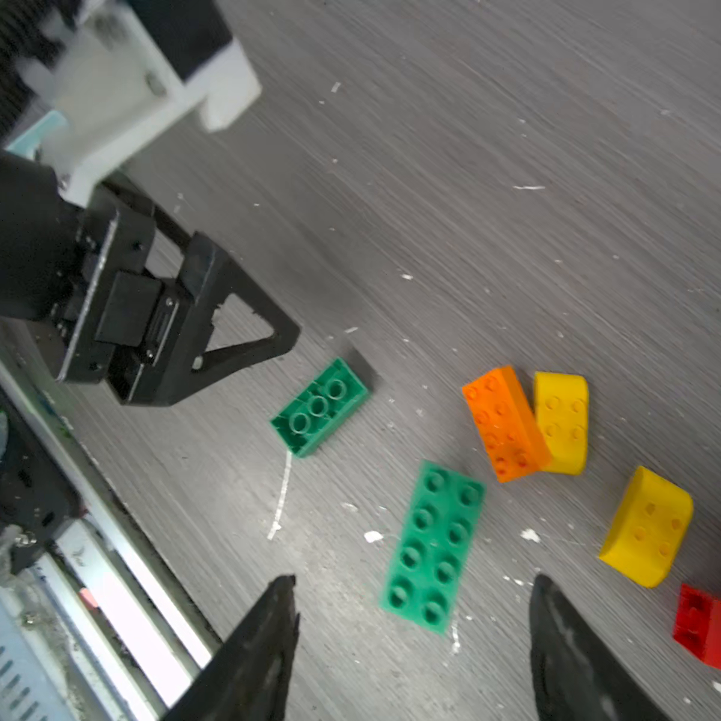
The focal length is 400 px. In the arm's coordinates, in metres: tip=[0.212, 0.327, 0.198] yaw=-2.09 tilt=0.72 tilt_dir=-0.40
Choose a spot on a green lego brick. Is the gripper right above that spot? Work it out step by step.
Green lego brick: pixel (421, 589)
Spot straight below the gripper: (441, 538)
Gap right in the picture ≈ -0.009 m
Gap up in the picture ≈ -0.020 m
Picture right, in the arm's axes = (cos(yaw), sin(yaw)) = (cos(-2.09), sin(-2.09)) = (-0.496, -0.868)
Picture up, in the arm's axes = (-sin(yaw), cos(yaw)) = (0.868, -0.496)
Move = gap right × picture right + gap up × picture up = -0.009 × (-0.496, -0.868) + (-0.020) × (0.868, -0.496) = (-0.013, 0.018) m
Target = tip + move = (0.212, 0.327) + (-0.013, 0.018) = (0.199, 0.345) m
Distance to move = √((-0.013)² + 0.018²) = 0.022 m
Lined up (within 0.02 m)? 0.022 ≥ 0.02, so no
